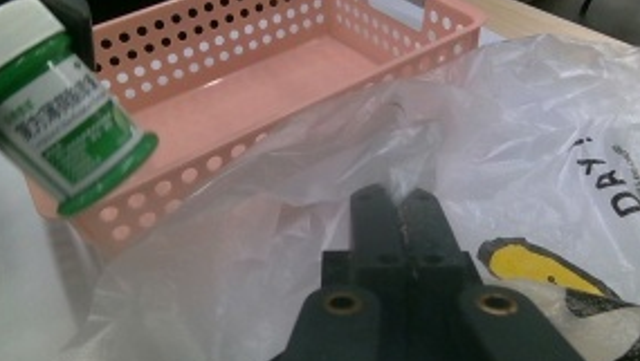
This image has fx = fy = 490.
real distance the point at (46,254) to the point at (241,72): 0.233 m
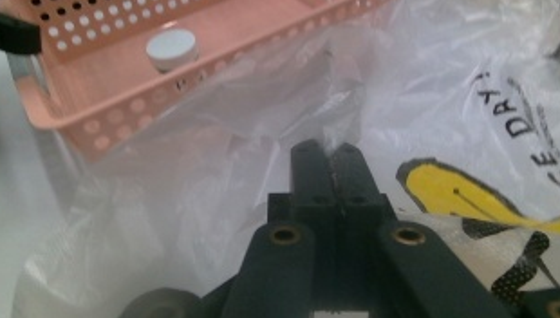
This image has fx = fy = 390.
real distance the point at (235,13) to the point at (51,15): 0.183 m
